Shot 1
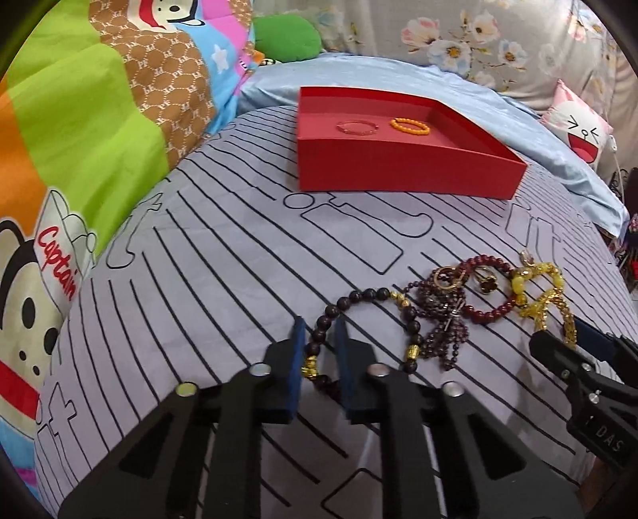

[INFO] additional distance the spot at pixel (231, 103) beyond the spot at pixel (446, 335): 25.7cm
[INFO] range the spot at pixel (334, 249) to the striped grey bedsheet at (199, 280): 9.1cm
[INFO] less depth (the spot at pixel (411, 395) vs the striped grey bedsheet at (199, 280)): the spot at pixel (411, 395)
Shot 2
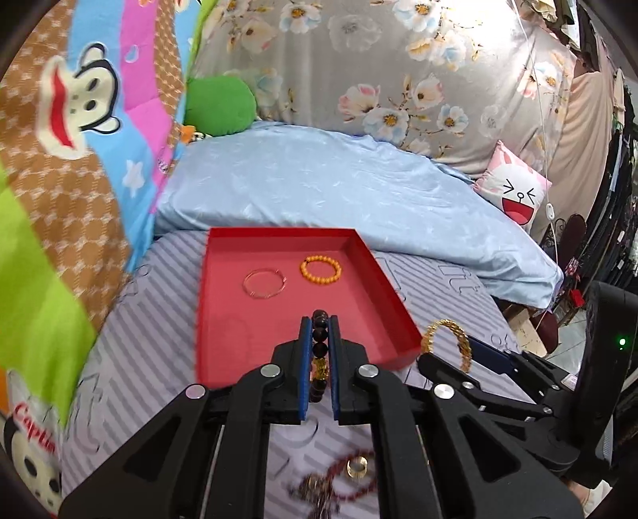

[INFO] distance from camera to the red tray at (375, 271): 35.5cm
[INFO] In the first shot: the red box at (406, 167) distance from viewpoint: 18.6cm
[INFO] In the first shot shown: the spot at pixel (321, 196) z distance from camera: 20.0cm
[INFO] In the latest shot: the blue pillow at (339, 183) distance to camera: 59.7cm
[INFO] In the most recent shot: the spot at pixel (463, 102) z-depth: 85.1cm
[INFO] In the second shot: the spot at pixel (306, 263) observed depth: 39.1cm
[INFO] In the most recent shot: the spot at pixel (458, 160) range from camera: 107.4cm
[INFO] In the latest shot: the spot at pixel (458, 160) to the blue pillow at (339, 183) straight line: 90.2cm
